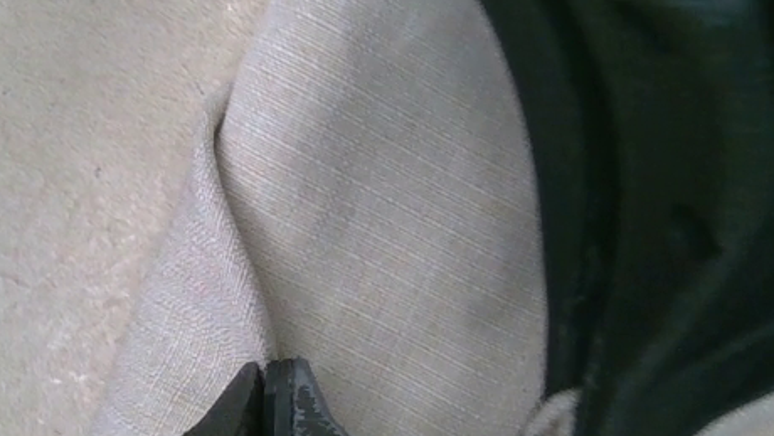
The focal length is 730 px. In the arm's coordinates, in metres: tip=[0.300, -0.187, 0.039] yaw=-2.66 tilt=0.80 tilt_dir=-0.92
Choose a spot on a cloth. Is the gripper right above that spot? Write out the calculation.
Cloth: at (350, 249)
Going straight down, the gripper lands at: (294, 358)
Gap right in the picture ≈ 0.013 m
Gap up in the picture ≈ 0.025 m
Picture right, in the arm's axes = (cos(yaw), sin(yaw)) = (cos(-2.66), sin(-2.66)) = (-0.886, -0.463)
Picture up, in the arm's axes = (-sin(yaw), cos(yaw)) = (0.463, -0.886)
Move = gap right × picture right + gap up × picture up = 0.013 × (-0.886, -0.463) + 0.025 × (0.463, -0.886) = (0.000, -0.028) m
New position = tip + move = (0.300, -0.187) + (0.000, -0.028) = (0.300, -0.215) m
Length of the move = √(0.000² + (-0.028)²) = 0.028 m
Lined up (within 0.02 m)? 0.028 ≥ 0.02, so no
